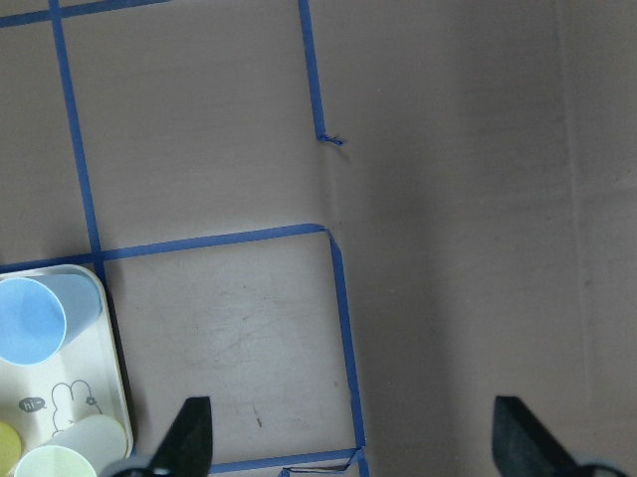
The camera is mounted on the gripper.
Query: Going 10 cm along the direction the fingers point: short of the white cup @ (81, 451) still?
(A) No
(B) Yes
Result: (B) Yes
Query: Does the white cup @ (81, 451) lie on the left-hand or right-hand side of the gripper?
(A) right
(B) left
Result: (B) left
